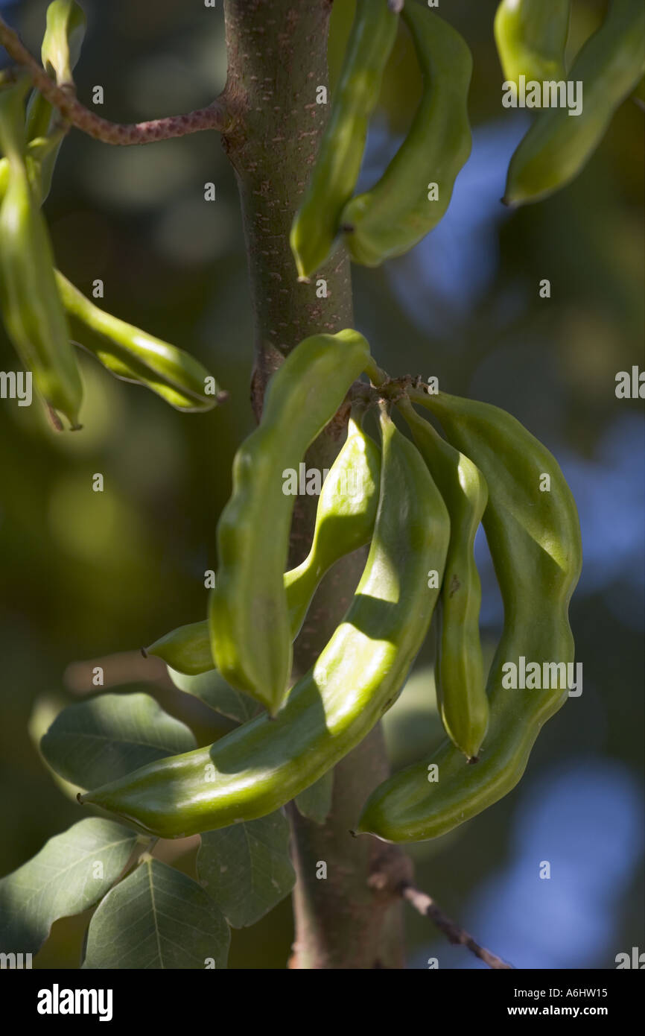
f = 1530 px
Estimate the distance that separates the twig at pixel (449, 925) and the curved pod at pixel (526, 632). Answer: 5.4 inches
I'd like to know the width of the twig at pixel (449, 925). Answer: 0.2 inches
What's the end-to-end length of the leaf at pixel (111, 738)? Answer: 1.9 inches
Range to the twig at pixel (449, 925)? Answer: 18.9 inches
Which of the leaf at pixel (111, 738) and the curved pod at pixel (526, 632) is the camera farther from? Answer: the leaf
